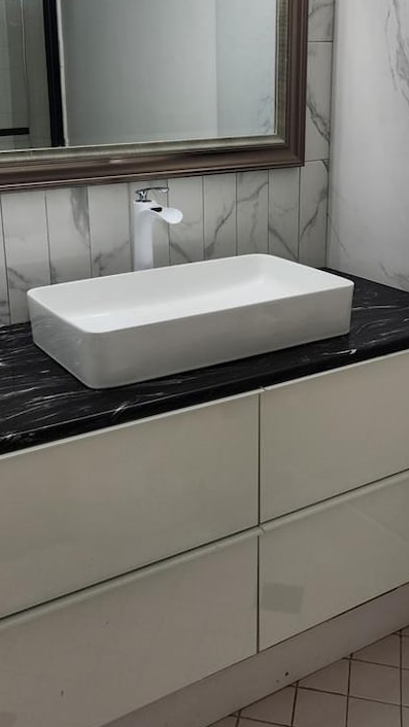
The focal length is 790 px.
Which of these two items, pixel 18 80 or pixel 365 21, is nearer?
pixel 18 80

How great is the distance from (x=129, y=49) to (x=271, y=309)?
0.72 metres

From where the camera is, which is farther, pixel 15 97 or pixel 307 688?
pixel 307 688

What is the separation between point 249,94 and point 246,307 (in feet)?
2.40

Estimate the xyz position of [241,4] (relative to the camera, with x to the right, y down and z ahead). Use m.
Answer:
(0.09, -0.90, 1.91)

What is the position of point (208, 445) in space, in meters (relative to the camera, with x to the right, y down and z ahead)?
(0.01, 0.15, 1.51)

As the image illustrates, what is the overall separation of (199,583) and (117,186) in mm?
899

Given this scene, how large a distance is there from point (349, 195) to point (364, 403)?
684 millimetres

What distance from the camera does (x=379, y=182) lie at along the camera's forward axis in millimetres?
2028

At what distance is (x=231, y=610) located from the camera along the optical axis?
1.68 m

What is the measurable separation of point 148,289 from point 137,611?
69cm

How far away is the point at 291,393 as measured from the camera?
1589 mm

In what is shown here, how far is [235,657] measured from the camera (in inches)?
68.4

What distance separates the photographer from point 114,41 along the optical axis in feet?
5.75

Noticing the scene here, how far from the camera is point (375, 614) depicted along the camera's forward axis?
2096 millimetres

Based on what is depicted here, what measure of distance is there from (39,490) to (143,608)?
1.17 feet

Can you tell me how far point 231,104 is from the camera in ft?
6.45

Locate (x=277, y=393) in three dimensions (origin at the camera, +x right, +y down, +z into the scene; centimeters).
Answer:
(14, 6, 157)

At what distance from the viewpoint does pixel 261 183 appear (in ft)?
6.81

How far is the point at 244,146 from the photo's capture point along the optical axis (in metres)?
2.00
